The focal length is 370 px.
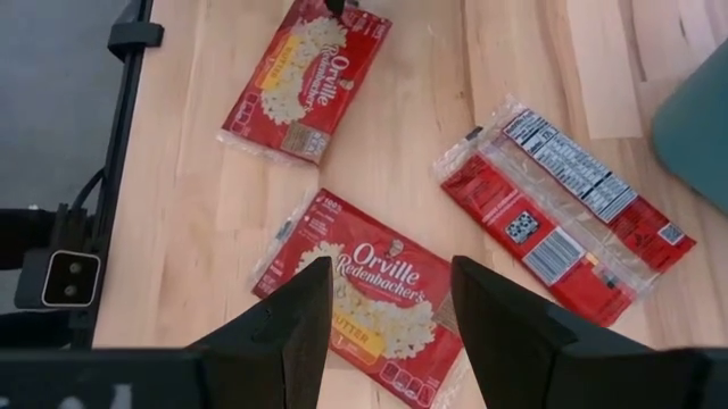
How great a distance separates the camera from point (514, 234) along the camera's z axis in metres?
0.282

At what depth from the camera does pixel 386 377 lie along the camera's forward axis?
26.3 cm

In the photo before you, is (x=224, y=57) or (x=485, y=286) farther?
(x=224, y=57)

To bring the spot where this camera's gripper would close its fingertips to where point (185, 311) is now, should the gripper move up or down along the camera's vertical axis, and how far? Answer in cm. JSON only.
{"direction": "down", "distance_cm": 6.9}

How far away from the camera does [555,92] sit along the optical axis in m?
0.320

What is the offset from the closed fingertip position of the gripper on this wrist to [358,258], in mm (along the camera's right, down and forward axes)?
(-12, 22, 178)

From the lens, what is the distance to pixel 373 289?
28.1 cm

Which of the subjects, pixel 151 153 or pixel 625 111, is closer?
pixel 625 111

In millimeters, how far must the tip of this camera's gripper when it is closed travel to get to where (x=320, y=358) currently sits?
34

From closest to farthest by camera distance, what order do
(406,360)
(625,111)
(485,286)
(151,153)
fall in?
1. (485,286)
2. (406,360)
3. (625,111)
4. (151,153)

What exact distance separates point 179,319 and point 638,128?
41.2 centimetres

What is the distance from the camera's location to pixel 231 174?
33.5 centimetres

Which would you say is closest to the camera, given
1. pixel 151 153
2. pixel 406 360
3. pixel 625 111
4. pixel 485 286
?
pixel 485 286

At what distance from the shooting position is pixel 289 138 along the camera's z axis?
32.7 centimetres

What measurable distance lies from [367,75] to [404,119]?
58 mm

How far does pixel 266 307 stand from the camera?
2.85 inches

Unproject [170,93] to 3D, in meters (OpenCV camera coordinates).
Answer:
(-0.190, -0.113, 0.367)

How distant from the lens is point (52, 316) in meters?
0.317

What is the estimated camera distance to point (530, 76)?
0.327 metres

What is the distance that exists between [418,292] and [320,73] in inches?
8.28

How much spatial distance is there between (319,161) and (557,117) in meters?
0.208

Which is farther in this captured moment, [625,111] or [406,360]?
[625,111]

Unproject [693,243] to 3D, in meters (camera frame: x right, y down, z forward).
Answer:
(0.243, 0.027, 0.267)

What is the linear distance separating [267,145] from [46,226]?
0.205m

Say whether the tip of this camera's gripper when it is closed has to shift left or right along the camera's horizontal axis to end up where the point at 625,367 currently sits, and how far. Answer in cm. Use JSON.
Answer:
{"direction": "right", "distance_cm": 2.3}

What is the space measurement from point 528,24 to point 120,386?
15.75 inches

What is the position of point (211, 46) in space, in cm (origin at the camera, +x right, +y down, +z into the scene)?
(-15.3, -16.5, 37.7)
